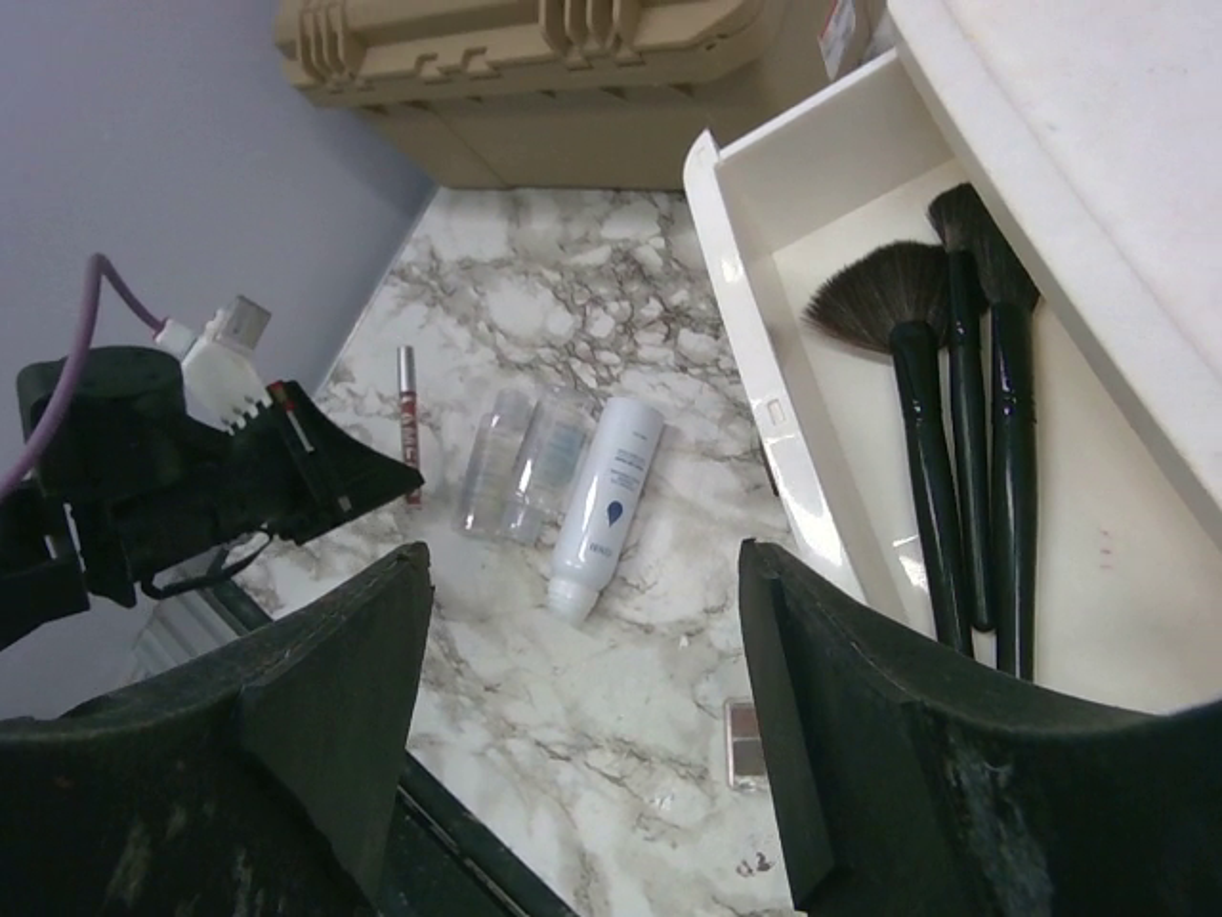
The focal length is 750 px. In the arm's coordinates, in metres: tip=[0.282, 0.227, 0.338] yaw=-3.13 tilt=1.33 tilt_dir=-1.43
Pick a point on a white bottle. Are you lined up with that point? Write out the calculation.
White bottle: at (600, 511)
Going straight down, the gripper lands at: (891, 714)
Error right in the image: about -0.158 m
Error up in the image: about 0.136 m
Image right, in the arm's axes = (cos(yaw), sin(yaw)) = (cos(-3.13), sin(-3.13)) = (-1.000, -0.012)
Image up, in the arm's axes = (-sin(yaw), cos(yaw)) = (0.012, -1.000)
Move = error right * image right + error up * image up = -0.158 * (-1.000, -0.012) + 0.136 * (0.012, -1.000) = (0.160, -0.134) m
Target = tip + move = (0.282, 0.227) + (0.160, -0.134) = (0.442, 0.093) m
Length of the move = sqrt(0.160^2 + (-0.134)^2) = 0.209 m
Lined up (within 0.02 m)? 0.209 >= 0.02, so no
